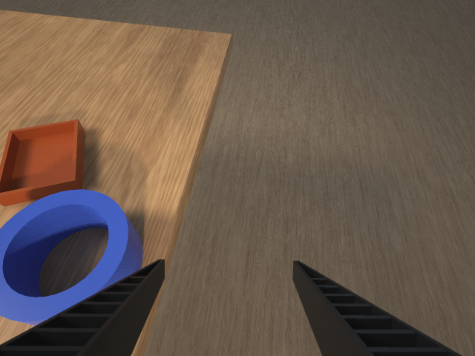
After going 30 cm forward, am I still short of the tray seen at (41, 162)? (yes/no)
No.
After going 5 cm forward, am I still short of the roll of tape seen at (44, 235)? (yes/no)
Yes.
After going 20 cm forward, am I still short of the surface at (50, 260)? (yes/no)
No.
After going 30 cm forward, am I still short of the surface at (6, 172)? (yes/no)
No.
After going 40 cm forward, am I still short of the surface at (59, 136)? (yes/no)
No.
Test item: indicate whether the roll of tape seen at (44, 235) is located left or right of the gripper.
Left, that's it.
